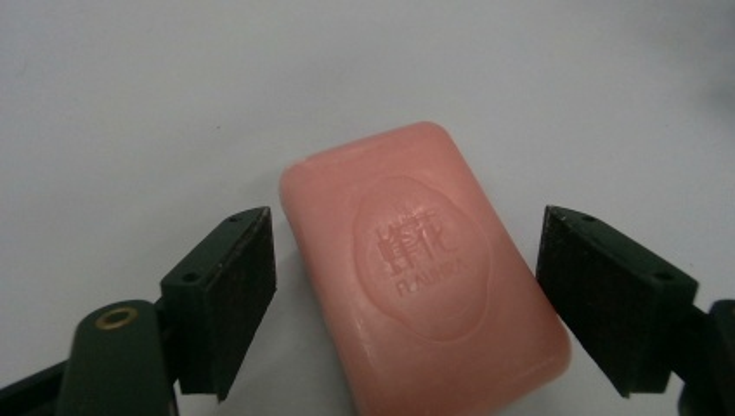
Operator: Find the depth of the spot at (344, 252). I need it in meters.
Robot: 0.092 meters.
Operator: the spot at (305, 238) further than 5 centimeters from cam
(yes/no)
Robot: Yes.
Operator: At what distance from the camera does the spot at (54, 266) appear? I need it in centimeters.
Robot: 11.4 centimeters.
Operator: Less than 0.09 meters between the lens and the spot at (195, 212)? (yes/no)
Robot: No.
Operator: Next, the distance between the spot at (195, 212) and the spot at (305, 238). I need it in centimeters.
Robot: 5.0 centimeters.
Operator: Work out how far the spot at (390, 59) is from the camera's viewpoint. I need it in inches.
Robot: 6.2 inches.
